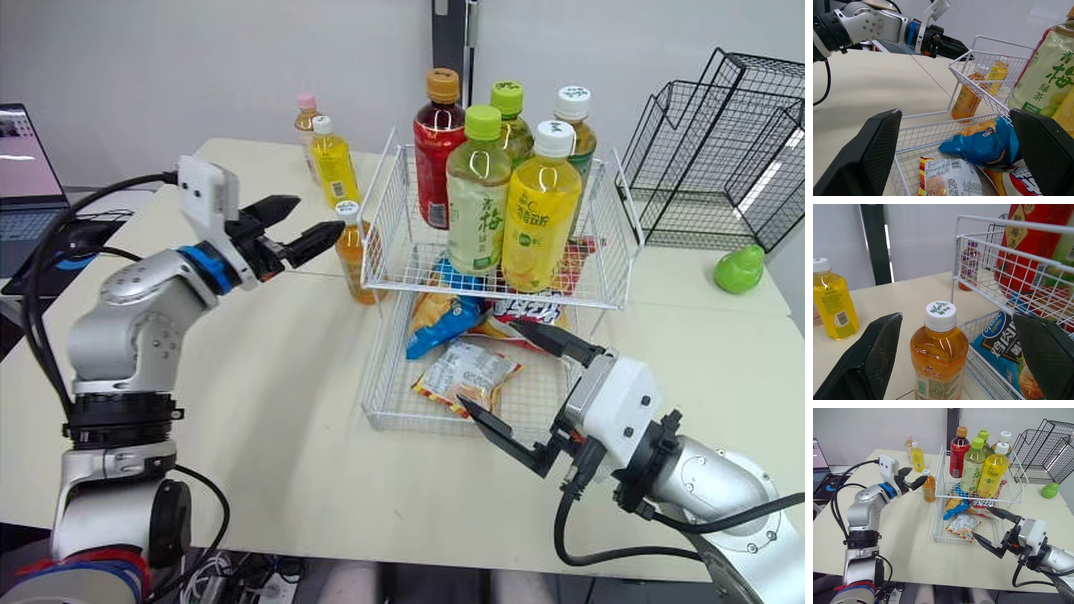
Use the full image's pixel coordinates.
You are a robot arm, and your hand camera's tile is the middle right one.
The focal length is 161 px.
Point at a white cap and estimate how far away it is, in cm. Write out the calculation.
Location: (940, 315)
Endpoints: (925, 316), (956, 316)
Size in the image = 956 − 925 = 31 px
Real size ≈ 2.9 cm
Depth = focal length × real size / size in the image = 161 × 2.9 / 31 = 15.1 cm
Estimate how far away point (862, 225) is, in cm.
65.7
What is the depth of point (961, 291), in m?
0.519
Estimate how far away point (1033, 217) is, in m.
0.153
